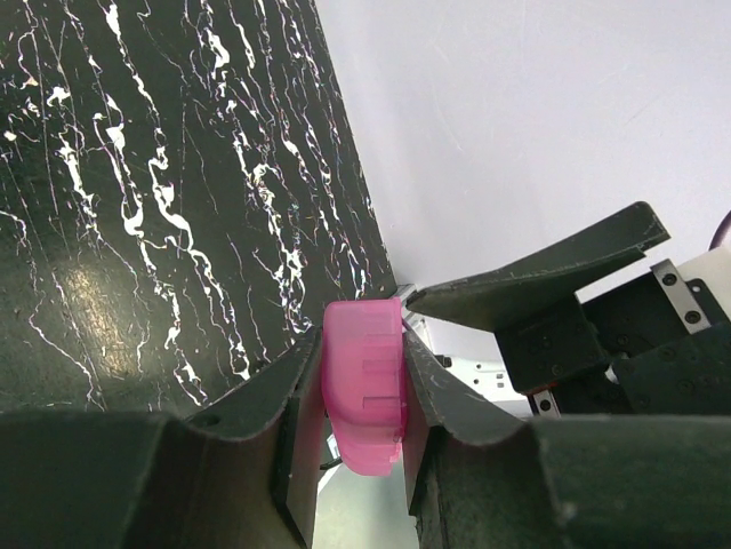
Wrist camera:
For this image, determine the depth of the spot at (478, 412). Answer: 7.8cm
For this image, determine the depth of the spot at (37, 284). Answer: 30.9cm
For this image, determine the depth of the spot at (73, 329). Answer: 32.5cm
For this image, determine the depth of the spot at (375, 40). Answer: 74.1cm
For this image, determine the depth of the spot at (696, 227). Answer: 63.3cm
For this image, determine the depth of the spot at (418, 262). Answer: 83.8cm
